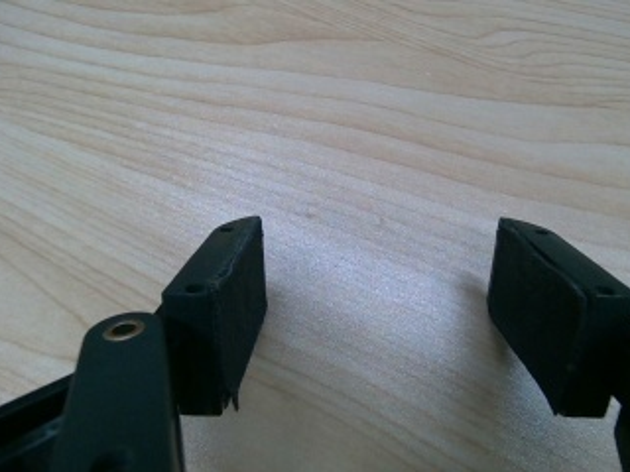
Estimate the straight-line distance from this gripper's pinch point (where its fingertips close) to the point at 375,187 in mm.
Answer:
23

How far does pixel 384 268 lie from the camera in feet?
0.361

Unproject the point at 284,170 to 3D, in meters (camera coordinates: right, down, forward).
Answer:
(-0.009, -0.019, 0.127)

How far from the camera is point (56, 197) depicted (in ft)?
0.417

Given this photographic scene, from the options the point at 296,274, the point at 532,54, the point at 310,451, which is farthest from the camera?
the point at 532,54

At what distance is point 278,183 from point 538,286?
0.250 ft

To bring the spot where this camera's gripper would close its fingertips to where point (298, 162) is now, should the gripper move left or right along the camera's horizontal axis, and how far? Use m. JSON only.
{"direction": "left", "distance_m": 0.021}

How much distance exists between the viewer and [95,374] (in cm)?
5.7

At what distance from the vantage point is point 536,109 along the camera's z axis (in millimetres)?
134

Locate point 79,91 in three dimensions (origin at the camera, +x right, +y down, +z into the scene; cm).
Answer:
(-7.9, -4.9, 14.9)

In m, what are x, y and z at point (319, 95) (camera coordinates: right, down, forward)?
(0.002, -0.047, 0.142)

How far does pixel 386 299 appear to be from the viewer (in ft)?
0.347

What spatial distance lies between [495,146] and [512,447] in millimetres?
84

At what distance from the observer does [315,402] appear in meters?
0.095

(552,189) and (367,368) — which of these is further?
(552,189)

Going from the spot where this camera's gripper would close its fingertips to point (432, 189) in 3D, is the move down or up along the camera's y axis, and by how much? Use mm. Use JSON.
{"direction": "up", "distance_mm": 20}

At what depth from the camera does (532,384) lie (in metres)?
0.093

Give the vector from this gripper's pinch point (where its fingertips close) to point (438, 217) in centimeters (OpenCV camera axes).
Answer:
(1.8, -1.2, 0.5)

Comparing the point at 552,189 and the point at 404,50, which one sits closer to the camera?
the point at 552,189

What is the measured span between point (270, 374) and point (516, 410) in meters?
0.055

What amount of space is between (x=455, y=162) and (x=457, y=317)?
49mm

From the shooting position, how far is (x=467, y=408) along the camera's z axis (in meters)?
0.092

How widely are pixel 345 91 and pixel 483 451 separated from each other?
0.366 feet

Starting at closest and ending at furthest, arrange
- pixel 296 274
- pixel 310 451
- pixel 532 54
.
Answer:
pixel 310 451 → pixel 296 274 → pixel 532 54

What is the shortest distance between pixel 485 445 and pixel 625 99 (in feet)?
0.400

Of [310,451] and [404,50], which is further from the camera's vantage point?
[404,50]

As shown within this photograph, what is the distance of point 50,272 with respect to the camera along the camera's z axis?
11.5 centimetres
